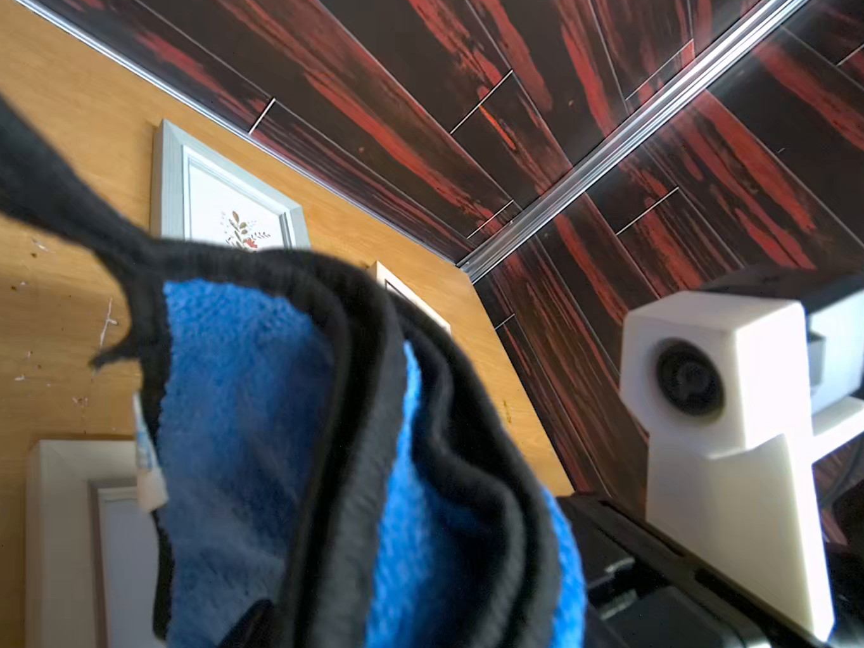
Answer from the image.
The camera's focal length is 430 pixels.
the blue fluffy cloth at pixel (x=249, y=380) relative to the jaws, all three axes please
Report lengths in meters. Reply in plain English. Move 0.030 meters left, 0.049 meters up and 0.012 meters forward.
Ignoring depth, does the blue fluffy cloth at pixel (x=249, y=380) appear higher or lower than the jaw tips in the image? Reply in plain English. In the image, the blue fluffy cloth at pixel (x=249, y=380) appears higher than the jaw tips.
